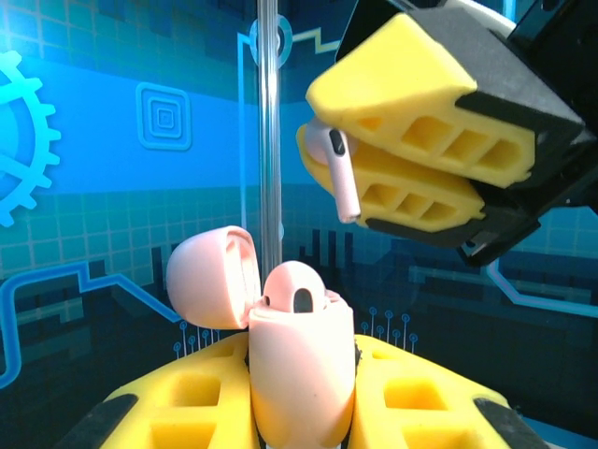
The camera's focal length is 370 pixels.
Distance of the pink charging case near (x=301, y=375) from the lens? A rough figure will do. 6 cm
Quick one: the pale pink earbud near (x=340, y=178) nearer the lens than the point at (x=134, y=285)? Yes
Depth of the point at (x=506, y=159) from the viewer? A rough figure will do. 10 cm
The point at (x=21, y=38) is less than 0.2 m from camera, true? No
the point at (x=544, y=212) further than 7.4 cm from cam Yes
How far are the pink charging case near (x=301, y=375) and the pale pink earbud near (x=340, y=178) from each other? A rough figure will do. 5 cm
